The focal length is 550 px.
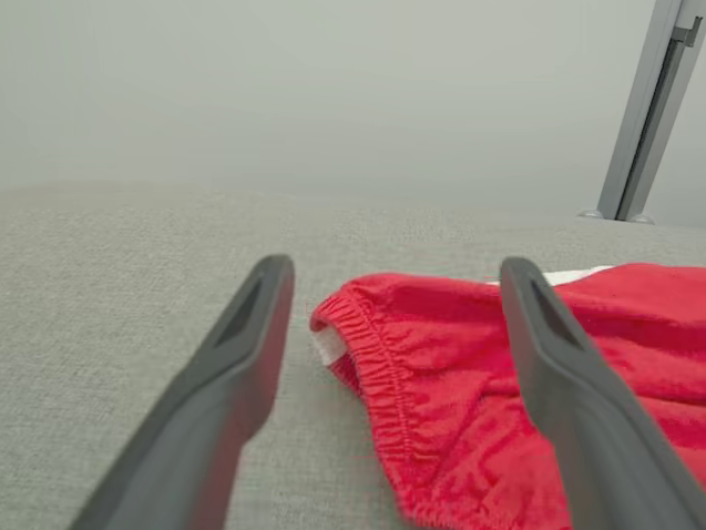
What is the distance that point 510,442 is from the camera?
219 mm

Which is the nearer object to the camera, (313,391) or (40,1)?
(313,391)

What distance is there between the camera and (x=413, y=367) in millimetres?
236

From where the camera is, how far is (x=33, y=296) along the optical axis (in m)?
0.32

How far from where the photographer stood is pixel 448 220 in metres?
0.42

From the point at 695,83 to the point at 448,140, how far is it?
1.040 feet

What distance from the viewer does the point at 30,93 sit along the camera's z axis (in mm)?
775

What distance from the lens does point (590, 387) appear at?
0.07 meters

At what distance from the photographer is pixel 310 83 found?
0.70 meters

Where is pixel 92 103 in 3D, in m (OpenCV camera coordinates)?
(-0.355, -0.222, 0.768)

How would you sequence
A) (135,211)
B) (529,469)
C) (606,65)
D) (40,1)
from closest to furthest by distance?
(529,469)
(135,211)
(606,65)
(40,1)

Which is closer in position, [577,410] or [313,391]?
[577,410]

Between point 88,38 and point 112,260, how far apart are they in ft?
1.64

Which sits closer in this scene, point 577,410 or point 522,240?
point 577,410

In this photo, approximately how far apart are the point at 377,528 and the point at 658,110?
0.66m

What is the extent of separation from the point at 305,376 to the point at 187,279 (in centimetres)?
11.4

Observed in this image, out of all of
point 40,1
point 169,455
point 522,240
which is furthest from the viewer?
point 40,1

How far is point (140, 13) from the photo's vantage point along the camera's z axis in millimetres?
691

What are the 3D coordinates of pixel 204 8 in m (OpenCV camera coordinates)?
(-0.183, -0.318, 0.674)

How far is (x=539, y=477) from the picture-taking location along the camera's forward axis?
20.2cm

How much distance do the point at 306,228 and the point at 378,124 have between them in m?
0.36

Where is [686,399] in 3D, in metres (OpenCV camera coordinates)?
(0.151, 0.061, 0.233)

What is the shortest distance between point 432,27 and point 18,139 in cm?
61.3
